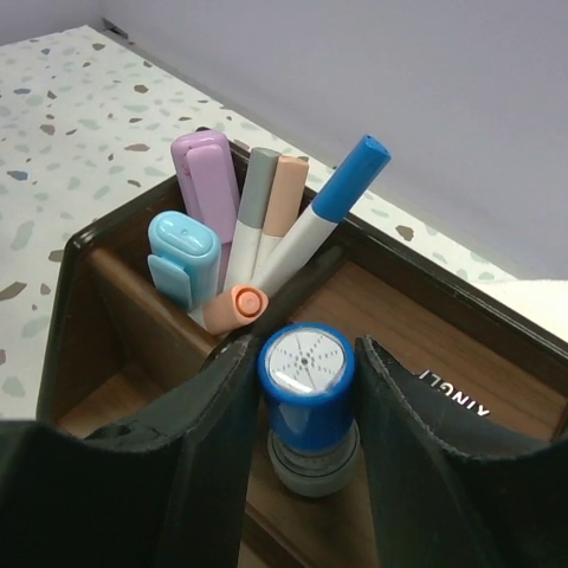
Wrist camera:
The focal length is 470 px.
Given the gripper's current pointing direction, how far ahead of the fingertips is the pink pen @ x=200, y=154? Depth-wise, along the approach, the pink pen @ x=200, y=154 lies in front of the fingers by 75 mm.
Which direction, left or right, aligns the end effector with the organizer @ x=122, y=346? To reach the organizer, the hand has to go left.
Would the gripper have to move left or right to meet the pink pen @ x=200, y=154? To line up with the pink pen @ x=200, y=154, the gripper must shift left.
Camera view: the light blue pen @ x=185, y=259 left or right of the gripper? In the photo, the light blue pen @ x=185, y=259 is found to the left of the gripper.
What's the range from the camera to the blue cap @ x=305, y=366? The image puts the blue cap @ x=305, y=366 at a depth of 124 mm.
I need the approach-axis distance from the fingertips to the light blue pen @ x=185, y=259. The remaining forward travel before the fingers are even with the light blue pen @ x=185, y=259 is 17 mm.
what's the forward distance to the organizer from the fingertips along the tool axis Projected onto the approach axis, the distance from the fingertips to the organizer comes to 41 mm.
